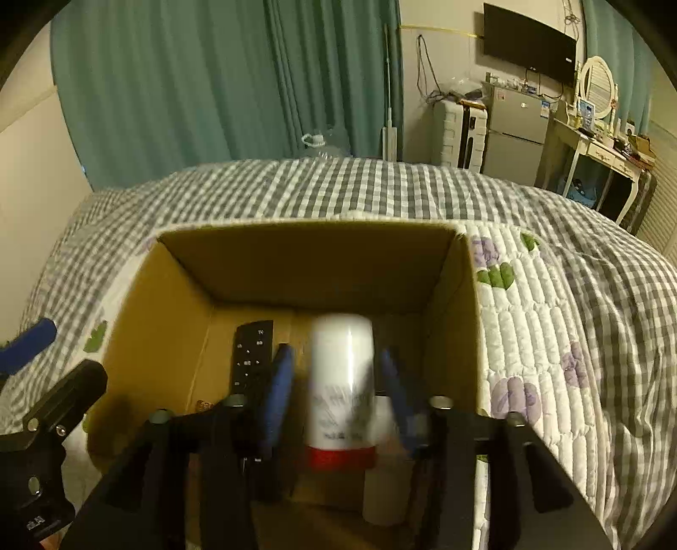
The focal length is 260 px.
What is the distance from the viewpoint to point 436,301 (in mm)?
173

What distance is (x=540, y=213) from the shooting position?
271 mm

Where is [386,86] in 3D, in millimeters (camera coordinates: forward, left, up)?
(1443, -337, 1408)

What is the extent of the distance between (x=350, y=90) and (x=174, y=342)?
1.961 m

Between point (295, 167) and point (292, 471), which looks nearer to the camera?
point (292, 471)

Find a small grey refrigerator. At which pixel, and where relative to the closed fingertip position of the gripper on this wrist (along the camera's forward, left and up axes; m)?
(513, 126), offset (0.913, -1.009, 0.946)

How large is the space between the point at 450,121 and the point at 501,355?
1437mm

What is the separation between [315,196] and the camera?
33.0cm

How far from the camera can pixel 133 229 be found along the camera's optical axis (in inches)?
12.36

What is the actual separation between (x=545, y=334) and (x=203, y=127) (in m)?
1.411

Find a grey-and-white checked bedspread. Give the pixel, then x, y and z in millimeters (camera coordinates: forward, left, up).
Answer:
(360, 190), at (328, -28, 123)

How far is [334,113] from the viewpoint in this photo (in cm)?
165.8

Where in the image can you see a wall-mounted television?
[528,36]

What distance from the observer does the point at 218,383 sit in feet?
0.680

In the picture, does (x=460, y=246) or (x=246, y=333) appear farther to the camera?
(x=246, y=333)

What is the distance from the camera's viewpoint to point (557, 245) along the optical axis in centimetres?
22.7

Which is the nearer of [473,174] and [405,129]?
[473,174]

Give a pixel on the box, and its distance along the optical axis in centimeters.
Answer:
(465, 317), 11.7 centimeters

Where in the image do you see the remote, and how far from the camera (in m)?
(251, 355), 0.201 m

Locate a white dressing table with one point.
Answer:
[600,148]

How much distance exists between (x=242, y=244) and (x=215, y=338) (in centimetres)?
11.8

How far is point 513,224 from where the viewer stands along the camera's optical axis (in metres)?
0.263

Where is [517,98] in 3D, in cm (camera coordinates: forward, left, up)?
(91.5, -100.5, 104.2)
